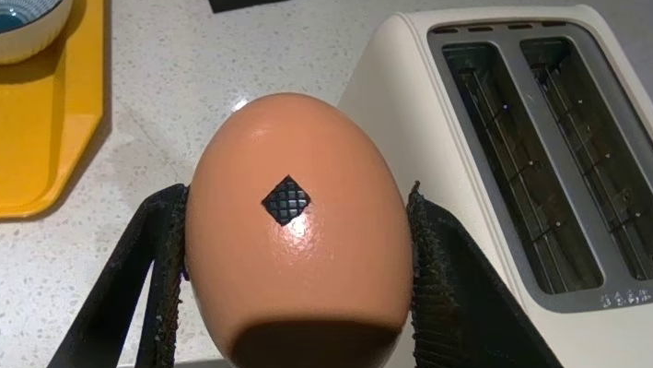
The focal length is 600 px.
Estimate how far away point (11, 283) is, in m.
0.374
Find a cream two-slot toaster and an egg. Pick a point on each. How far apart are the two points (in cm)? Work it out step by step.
Cream two-slot toaster: at (496, 100), depth ≈ 29.8 cm
Egg: at (296, 227), depth ≈ 10.7 cm
Gap in the image plane ≈ 13.8 cm
Depth gap = 29.8 − 10.7 = 19.1 cm
Straight-line distance = √(gap in the image plane² + depth gap²) = √(13.8² + 19.1²) = 23.6 cm
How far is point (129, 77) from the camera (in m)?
0.447
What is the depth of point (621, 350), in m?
0.213
